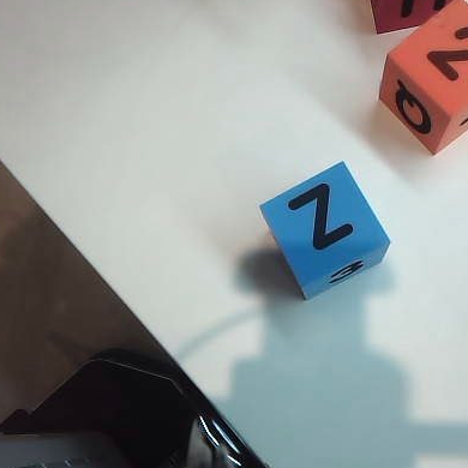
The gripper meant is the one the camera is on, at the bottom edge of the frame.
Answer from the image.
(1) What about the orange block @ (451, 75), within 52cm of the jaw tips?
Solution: yes
